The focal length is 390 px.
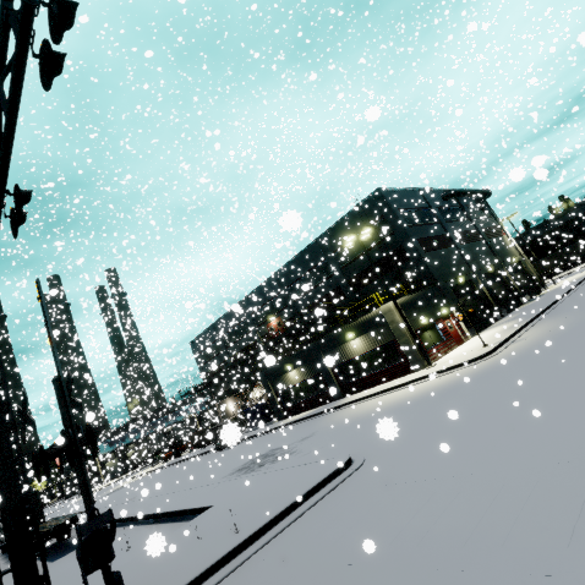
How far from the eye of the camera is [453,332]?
3259cm

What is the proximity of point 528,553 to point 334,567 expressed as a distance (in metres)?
3.20

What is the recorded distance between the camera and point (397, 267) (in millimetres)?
36134

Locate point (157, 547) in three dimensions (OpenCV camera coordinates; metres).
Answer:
(-0.99, 1.82, 2.88)

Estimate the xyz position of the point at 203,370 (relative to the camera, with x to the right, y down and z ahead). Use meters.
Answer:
(-14.28, 12.08, 61.91)

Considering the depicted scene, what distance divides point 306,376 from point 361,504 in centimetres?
2600

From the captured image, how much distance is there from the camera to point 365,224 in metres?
38.0

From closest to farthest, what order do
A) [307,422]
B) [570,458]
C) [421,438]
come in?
[570,458] → [421,438] → [307,422]

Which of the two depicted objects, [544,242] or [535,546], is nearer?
[535,546]

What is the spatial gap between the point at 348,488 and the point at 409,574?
5.09 meters

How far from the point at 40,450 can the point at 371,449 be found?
10104 mm

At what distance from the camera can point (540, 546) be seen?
561 centimetres

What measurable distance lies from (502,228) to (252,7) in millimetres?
51100

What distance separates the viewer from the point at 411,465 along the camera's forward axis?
10.7 metres

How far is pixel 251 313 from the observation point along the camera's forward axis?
51643 millimetres

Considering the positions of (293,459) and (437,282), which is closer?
(293,459)

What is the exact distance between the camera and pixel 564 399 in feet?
34.9

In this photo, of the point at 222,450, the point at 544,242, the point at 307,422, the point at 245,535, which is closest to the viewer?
the point at 245,535

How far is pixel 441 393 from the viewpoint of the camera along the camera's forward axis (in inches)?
720

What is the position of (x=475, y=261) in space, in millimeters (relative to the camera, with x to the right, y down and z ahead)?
(18412, -3396, 42002)

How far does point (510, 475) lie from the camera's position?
7877 mm

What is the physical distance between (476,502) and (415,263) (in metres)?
29.4

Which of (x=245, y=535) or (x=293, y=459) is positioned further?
(x=293, y=459)
